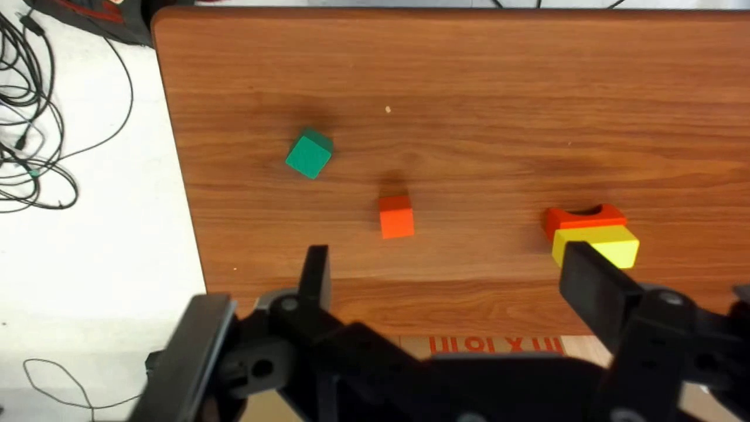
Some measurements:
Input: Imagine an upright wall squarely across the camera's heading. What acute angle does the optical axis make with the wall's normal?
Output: 61°.
